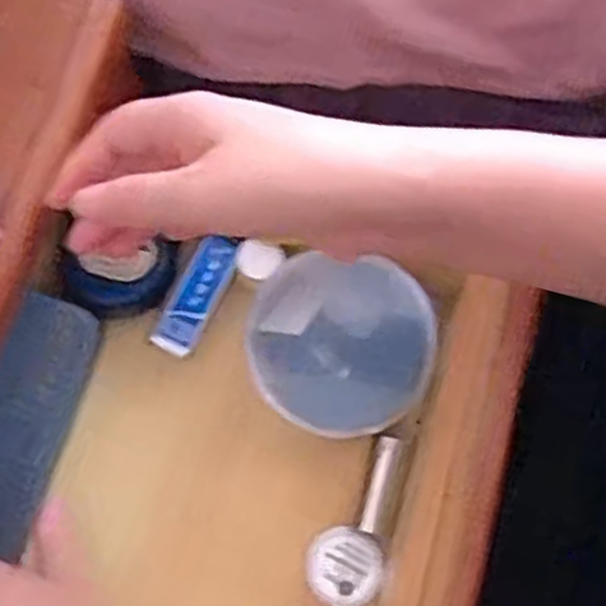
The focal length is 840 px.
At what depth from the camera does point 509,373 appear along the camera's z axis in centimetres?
37.6

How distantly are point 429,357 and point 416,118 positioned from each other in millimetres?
166

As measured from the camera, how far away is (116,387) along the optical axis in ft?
1.54

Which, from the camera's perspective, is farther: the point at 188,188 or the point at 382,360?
the point at 382,360

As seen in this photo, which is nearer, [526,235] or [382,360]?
[526,235]

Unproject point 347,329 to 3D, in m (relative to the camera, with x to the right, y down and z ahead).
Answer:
(0.025, 0.014, 0.469)

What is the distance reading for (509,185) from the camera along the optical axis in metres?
0.28

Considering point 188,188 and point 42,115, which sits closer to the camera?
point 188,188

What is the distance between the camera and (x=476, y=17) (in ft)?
1.48

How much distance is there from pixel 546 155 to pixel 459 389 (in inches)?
6.12

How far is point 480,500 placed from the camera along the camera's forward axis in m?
0.38

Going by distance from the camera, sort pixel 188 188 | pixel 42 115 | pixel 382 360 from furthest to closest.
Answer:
pixel 382 360 > pixel 42 115 > pixel 188 188

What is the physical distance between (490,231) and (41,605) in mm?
254

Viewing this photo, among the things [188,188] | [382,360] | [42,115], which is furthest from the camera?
[382,360]

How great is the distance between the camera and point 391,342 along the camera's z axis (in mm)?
468

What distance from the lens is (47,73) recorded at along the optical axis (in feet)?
1.22

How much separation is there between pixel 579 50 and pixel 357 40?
0.12 meters

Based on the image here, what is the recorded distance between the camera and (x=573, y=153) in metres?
0.29

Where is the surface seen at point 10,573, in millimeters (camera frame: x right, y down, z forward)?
(-132, 121, 390)

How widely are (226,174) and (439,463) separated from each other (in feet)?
0.68

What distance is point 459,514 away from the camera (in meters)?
0.39

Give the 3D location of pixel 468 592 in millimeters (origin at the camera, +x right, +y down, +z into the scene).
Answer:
(72, 125, 378)

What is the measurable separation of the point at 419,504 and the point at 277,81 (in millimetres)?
258
